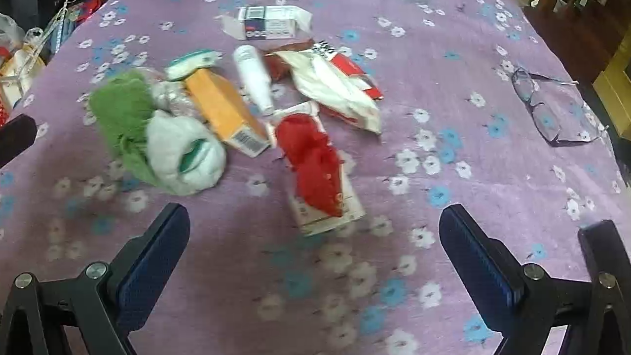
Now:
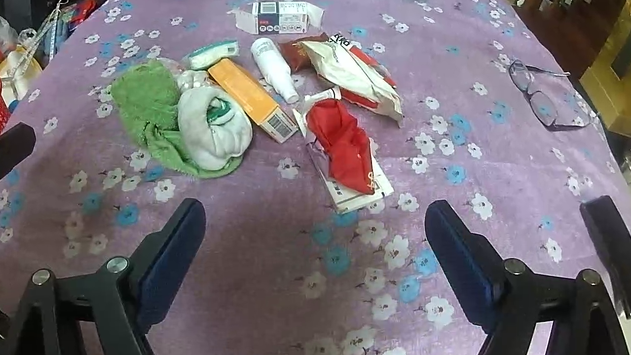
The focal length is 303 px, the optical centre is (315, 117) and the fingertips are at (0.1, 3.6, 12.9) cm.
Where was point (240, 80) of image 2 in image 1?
[211, 93]
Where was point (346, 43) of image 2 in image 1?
[330, 51]
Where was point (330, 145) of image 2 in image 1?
[298, 163]
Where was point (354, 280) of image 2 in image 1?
[313, 306]
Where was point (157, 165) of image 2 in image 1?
[131, 176]
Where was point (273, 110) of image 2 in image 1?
[239, 126]
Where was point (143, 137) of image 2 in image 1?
[118, 149]
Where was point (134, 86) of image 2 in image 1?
[110, 98]
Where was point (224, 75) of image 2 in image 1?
[197, 87]
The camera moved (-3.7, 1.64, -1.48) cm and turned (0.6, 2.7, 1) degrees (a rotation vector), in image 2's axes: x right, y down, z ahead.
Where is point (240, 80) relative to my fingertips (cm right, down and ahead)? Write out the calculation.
Match in image 1: (211, 93)
Lens distortion: small
With the camera's turn undone = (211, 93) rotated by (-0.6, -2.7, -1) degrees = (194, 98)
Disparity in x = 194 - 240 = -46 px
Pixels from centre = 194 - 315 = -121 px
Depth = (focal length * move right - pixels from centre * move ahead) / disparity = (303 * (-3.7) - (-121) * (-1.48)) / (-46) = (-1121.1 - 179.08) / (-46) = -1300.18 / (-46) = 28.3 cm
Right of the camera ~ -7.2 cm
Down from the camera ~ -3.5 cm
Offset = (right, down, depth) - fingertips = (-7.2, -3.5, 28.3) - (0.1, 3.6, 12.9) = (-7.3, -7.1, 15.4) cm
Would closing now pinch that exact spot? no
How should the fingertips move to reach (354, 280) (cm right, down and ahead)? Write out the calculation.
Match in image 1: (313, 306)
Lens distortion: too large to triangulate
Estimated depth ~ 20.0 cm
Right of the camera ~ 2.9 cm
Down from the camera ~ 12.1 cm
Offset = (right, down, depth) - fingertips = (2.9, 12.1, 20.0) - (0.1, 3.6, 12.9) = (2.8, 8.5, 7.1) cm
Would closing now pinch that exact spot? no
